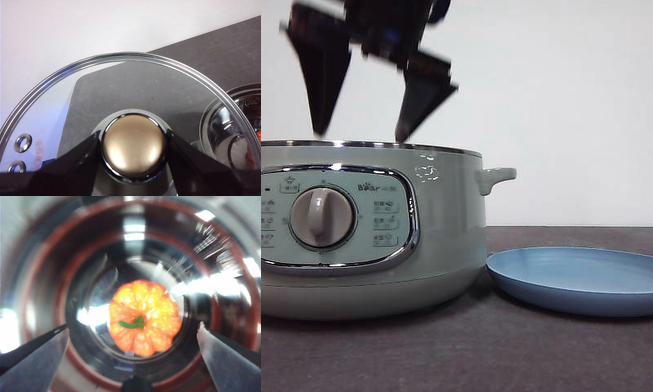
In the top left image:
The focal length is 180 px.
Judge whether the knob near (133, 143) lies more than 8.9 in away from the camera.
No
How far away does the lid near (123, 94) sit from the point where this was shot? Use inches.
Around 28.4 in
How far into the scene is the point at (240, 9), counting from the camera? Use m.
Around 0.750 m
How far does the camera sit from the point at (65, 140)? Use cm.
Around 65.5 cm
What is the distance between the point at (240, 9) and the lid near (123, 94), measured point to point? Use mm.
Around 587 mm
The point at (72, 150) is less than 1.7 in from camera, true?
No
